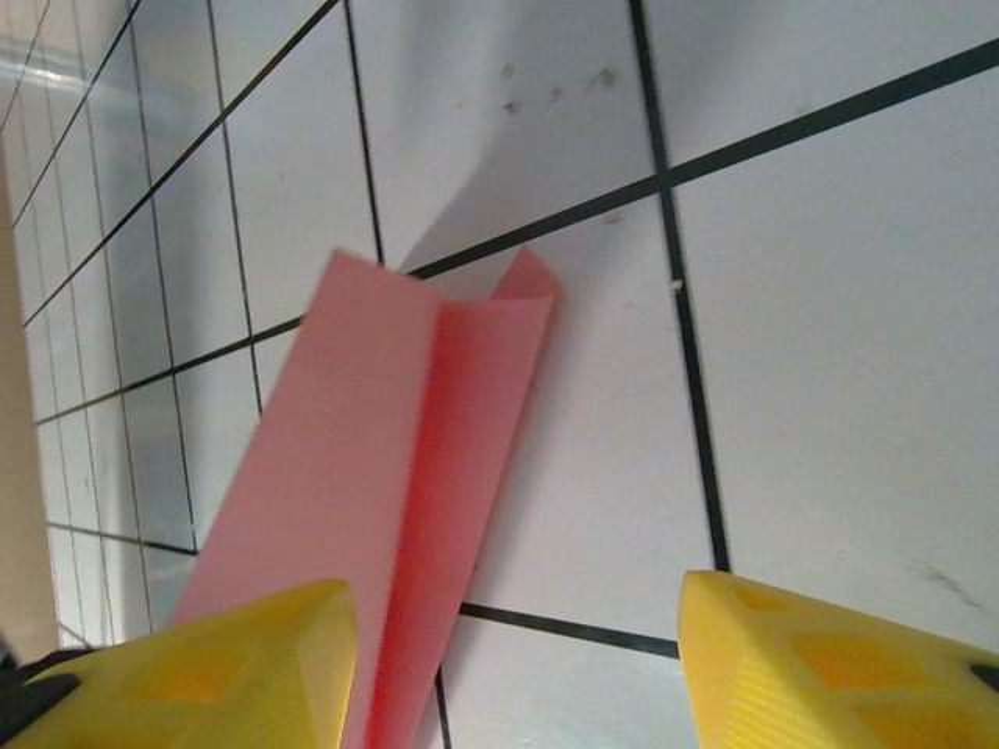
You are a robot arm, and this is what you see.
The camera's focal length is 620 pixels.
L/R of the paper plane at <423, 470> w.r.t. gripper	left
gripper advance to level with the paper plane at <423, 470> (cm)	8
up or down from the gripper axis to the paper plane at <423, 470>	down
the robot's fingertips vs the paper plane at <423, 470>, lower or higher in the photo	lower
